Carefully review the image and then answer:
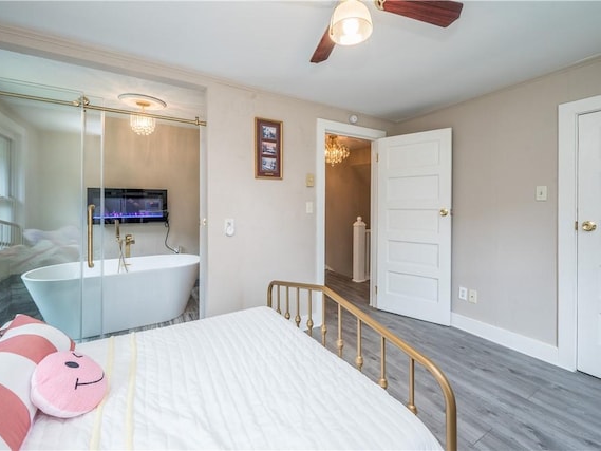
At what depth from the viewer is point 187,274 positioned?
3.06m

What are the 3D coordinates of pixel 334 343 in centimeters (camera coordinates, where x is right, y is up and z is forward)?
(29, -100, 236)

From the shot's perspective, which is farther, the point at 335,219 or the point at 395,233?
the point at 335,219

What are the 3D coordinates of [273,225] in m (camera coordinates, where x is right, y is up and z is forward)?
(-0.25, 0.00, 2.60)

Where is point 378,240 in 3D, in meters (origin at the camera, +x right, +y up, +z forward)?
(0.91, -0.17, 3.18)

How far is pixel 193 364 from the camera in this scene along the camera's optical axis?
114cm

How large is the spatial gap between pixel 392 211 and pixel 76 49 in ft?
9.48

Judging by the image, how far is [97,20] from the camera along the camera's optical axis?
1630 mm

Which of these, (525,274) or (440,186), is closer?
(525,274)

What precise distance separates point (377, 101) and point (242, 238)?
1.84 meters

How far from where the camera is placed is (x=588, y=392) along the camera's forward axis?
67.5 inches

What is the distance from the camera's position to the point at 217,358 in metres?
1.19

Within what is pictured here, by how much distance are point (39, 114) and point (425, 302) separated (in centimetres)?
379

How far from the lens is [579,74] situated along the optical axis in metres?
1.91

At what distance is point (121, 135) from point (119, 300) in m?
2.19

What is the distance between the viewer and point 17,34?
1.72 meters

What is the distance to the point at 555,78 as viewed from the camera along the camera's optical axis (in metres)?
2.03

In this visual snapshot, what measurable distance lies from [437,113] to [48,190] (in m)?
3.62

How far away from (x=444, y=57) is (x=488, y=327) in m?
2.27

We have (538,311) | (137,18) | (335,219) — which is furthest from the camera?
(335,219)

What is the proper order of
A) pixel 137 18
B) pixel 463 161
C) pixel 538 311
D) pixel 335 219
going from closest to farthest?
pixel 137 18 < pixel 538 311 < pixel 463 161 < pixel 335 219

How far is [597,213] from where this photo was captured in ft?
6.06

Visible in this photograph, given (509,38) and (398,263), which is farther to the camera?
(398,263)
